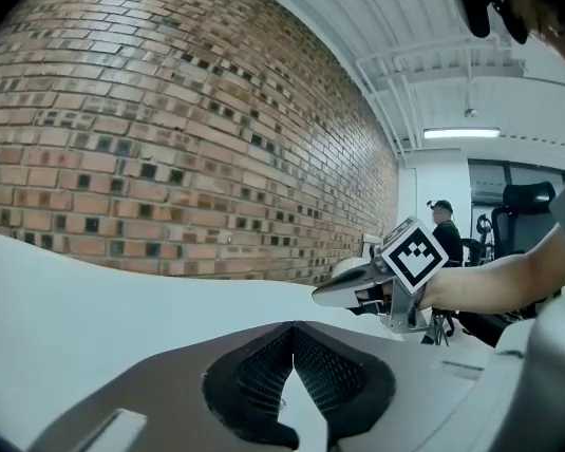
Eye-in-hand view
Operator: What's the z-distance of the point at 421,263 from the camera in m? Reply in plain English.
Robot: It's about 0.142 metres away.
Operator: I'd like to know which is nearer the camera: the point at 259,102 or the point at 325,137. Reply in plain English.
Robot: Closer: the point at 259,102
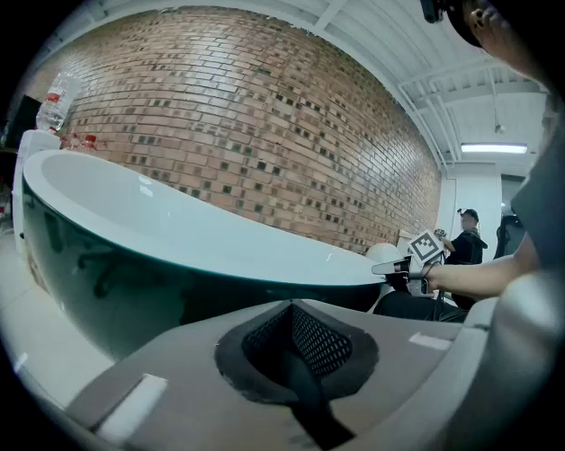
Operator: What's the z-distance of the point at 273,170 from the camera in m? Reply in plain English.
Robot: It's about 0.739 metres away.
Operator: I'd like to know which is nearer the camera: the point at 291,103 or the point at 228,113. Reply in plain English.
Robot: Closer: the point at 228,113
